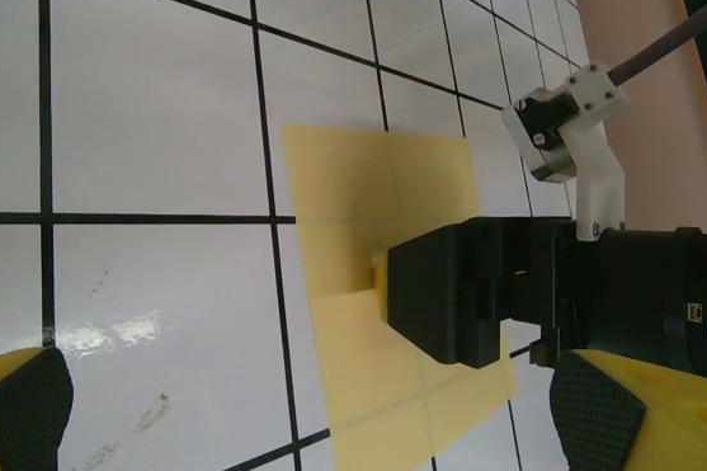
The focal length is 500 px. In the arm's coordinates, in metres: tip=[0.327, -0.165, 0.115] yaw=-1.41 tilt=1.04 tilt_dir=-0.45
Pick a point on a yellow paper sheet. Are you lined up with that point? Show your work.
Yellow paper sheet: at (370, 189)
Where the gripper would land if lowered vertically: (86, 365)
Offset right in the image ≈ 0.149 m
Offset up in the image ≈ 0.094 m
Image right, in the arm's axes = (cos(yaw), sin(yaw)) = (cos(-1.41), sin(-1.41)) = (0.160, -0.987)
Image up, in the arm's axes = (-sin(yaw), cos(yaw)) = (0.987, 0.160)
Move = offset right × image right + offset up × image up = 0.149 × (0.160, -0.987) + 0.094 × (0.987, 0.160) = (0.117, -0.132) m
Goal = tip + move = (0.327, -0.165) + (0.117, -0.132) = (0.444, -0.297) m
Distance to move = √(0.117² + (-0.132)²) = 0.176 m
Lined up (within 0.02 m)? 0.176 ≥ 0.02, so no
